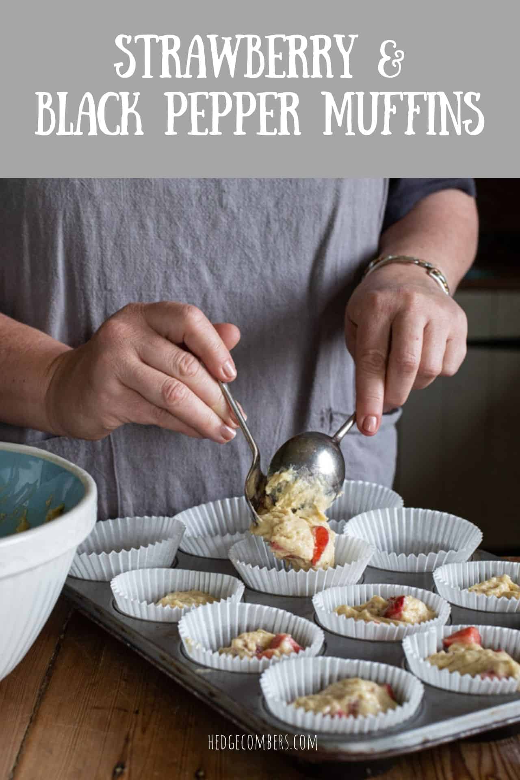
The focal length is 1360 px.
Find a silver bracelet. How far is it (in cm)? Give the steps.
Location: (409, 261)
Edge pixels: (370, 261), (447, 279)
Apparent size = √((447 - 370)² + (279 - 261)²) = 79 px
True size ≈ 4.9 cm
Depth = focal length · true size / apparent size = 1360 · 4.9 / 79 = 84.4 cm
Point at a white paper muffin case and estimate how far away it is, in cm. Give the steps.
Location: (324, 676)
Edge pixels: (262, 689), (421, 698)
Apparent size = √((421 - 262)² + (698 - 689)²) = 159 px
True size ≈ 7.3 cm
Depth = focal length · true size / apparent size = 1360 · 7.3 / 159 = 62.4 cm
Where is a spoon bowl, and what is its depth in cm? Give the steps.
Location: (315, 457)
Edge pixels: (270, 462), (342, 455)
Apparent size = √((342 - 270)² + (462 - 455)²) = 72 px
True size ≈ 4.1 cm
Depth = focal length · true size / apparent size = 1360 · 4.1 / 72 = 77.4 cm
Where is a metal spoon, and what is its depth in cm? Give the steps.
Location: (256, 470)
Edge pixels: (226, 384), (257, 523)
Apparent size = √((257 - 226)² + (523 - 384)²) = 142 px
True size ≈ 8.1 cm
Depth = focal length · true size / apparent size = 1360 · 8.1 / 142 = 77.6 cm
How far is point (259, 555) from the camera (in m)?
0.760
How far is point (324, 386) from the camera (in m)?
0.873
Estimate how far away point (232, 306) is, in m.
0.846
